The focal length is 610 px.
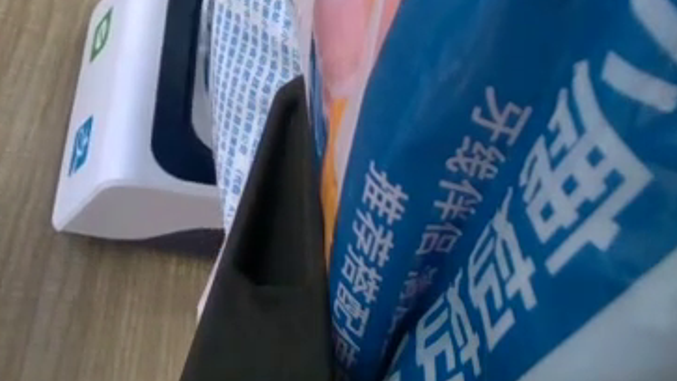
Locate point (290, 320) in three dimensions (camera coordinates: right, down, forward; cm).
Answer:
(-0.6, 1.6, 7.8)

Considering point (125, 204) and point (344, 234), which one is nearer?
point (344, 234)

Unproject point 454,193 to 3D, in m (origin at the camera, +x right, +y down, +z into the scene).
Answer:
(0.011, 0.000, 0.061)

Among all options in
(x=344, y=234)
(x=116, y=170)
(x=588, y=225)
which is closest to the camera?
(x=588, y=225)

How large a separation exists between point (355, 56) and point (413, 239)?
0.85 inches

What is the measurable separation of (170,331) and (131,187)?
0.189 feet

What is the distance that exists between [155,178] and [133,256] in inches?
1.63

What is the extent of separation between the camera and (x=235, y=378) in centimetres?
7.3

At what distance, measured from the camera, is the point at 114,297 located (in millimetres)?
198

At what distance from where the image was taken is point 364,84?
67mm

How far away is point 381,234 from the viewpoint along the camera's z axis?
0.221ft

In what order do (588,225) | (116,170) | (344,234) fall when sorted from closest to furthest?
(588,225)
(344,234)
(116,170)

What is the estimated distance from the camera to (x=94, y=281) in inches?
7.72

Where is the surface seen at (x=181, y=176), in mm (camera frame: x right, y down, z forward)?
(-47, -4, 182)

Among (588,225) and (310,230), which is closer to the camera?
(588,225)

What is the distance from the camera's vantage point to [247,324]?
0.254ft

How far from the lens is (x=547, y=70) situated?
5.1 cm

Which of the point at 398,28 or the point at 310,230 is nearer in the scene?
the point at 398,28

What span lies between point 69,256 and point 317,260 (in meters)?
0.14

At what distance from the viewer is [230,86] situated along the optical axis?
0.13 meters

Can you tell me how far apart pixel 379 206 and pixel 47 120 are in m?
0.17

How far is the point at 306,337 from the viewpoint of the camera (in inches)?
3.00
